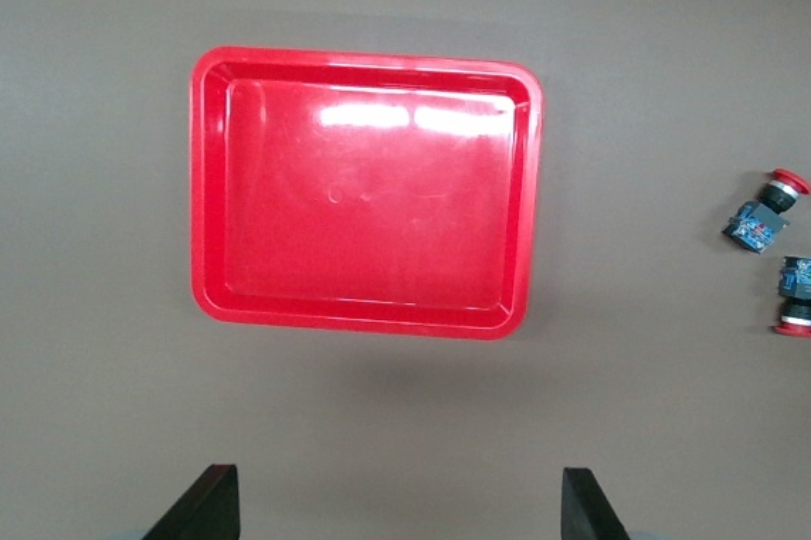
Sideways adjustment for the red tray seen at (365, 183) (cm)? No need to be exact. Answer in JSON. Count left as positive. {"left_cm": 6}
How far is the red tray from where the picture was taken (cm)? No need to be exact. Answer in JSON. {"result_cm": 55}
